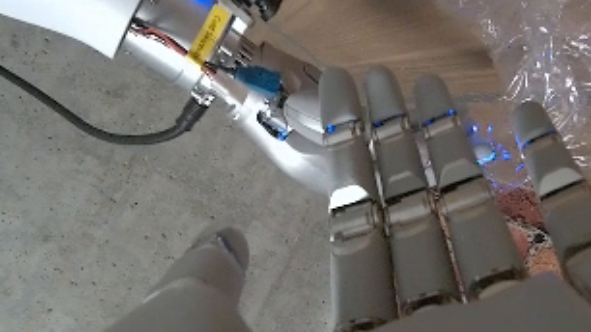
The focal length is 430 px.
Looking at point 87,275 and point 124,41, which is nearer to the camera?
point 124,41

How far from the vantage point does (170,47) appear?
10.85 inches

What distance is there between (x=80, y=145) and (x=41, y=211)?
0.397ft

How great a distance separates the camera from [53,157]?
2.654 ft

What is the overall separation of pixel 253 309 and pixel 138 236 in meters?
0.277

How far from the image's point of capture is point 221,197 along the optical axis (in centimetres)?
90.1

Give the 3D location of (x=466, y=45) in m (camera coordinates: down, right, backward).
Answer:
(-0.102, 0.159, -0.386)

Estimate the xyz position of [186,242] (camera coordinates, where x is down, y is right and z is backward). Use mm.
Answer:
(143, -208, -890)

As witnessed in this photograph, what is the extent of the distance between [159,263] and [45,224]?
7.61 inches

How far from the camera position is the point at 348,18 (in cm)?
48.2

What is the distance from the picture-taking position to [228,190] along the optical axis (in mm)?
904

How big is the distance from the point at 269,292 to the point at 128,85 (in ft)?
1.533

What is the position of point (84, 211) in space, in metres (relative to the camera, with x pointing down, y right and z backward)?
(0.079, -0.366, -0.831)

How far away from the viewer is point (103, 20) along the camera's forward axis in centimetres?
26.5

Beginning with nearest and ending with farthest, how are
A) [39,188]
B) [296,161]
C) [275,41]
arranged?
1. [296,161]
2. [275,41]
3. [39,188]

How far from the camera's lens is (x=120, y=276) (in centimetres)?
86.1

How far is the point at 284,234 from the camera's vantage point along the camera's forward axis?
952mm

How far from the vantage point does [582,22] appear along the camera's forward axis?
0.265 meters

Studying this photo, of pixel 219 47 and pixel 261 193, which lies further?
pixel 261 193

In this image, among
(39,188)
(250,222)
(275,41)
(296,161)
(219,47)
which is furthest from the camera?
(250,222)

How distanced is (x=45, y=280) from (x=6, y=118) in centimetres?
25.9

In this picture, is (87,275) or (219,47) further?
(87,275)

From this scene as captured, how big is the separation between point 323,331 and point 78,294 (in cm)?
50.9
